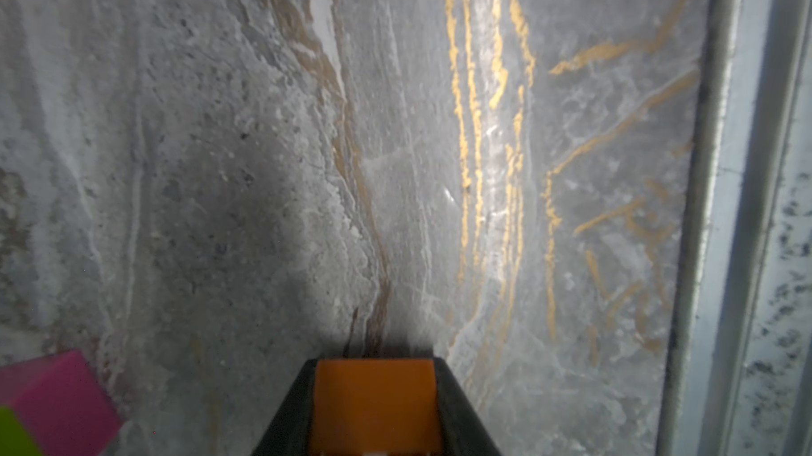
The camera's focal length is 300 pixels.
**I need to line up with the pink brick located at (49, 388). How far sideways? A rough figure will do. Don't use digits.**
eighty-eight millimetres to the left

